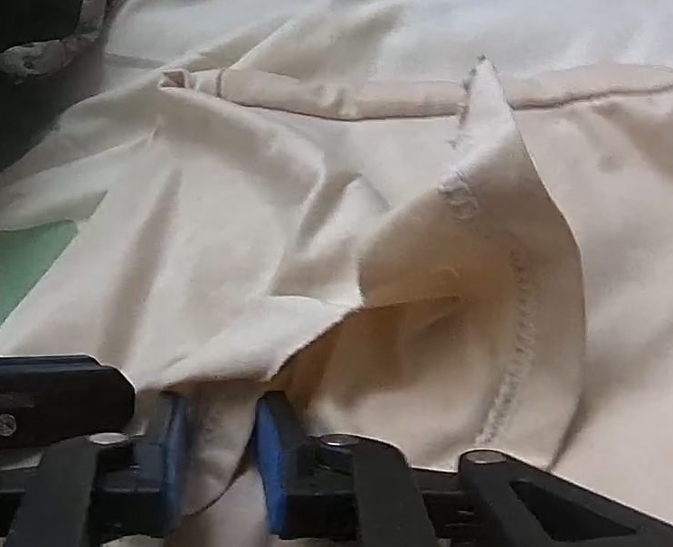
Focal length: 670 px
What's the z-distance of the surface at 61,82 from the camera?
10.2 inches

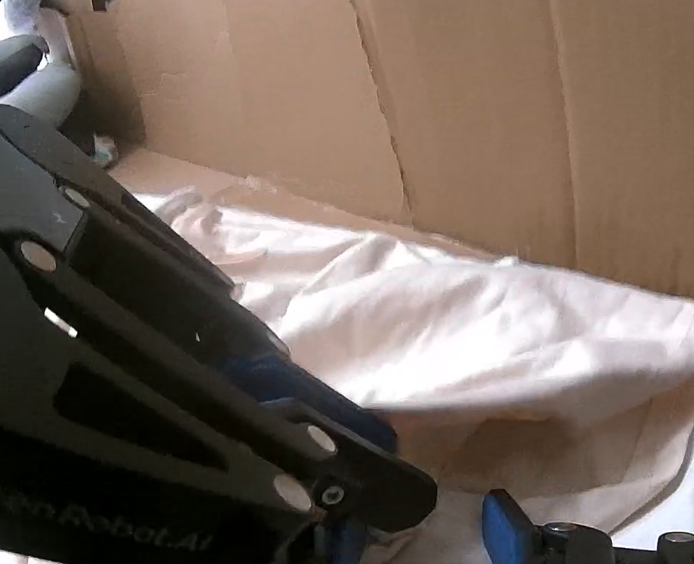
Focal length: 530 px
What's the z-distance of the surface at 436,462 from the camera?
6.9 inches

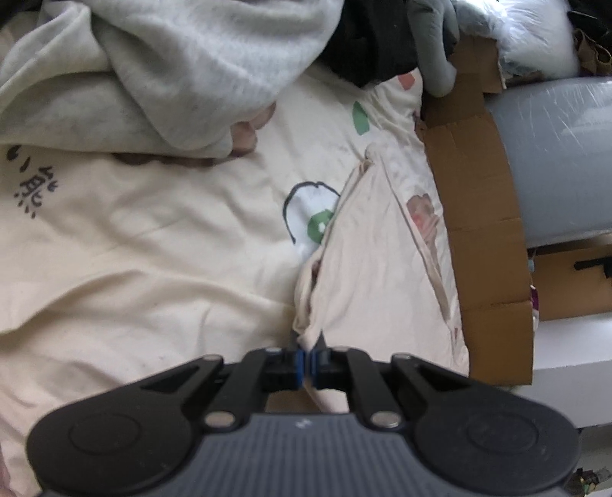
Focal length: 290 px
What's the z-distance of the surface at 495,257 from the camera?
24.2 inches

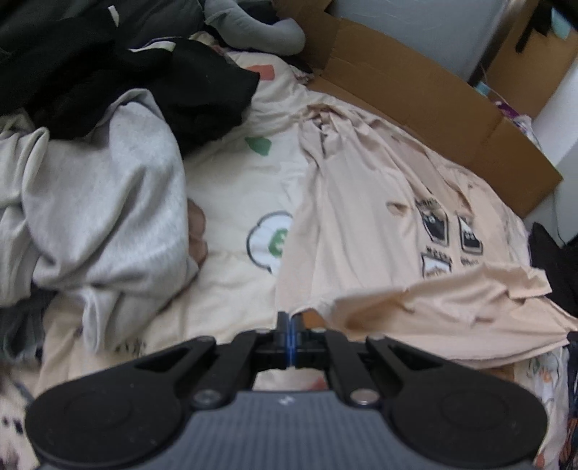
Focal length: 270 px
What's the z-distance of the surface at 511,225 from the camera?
19.8 inches

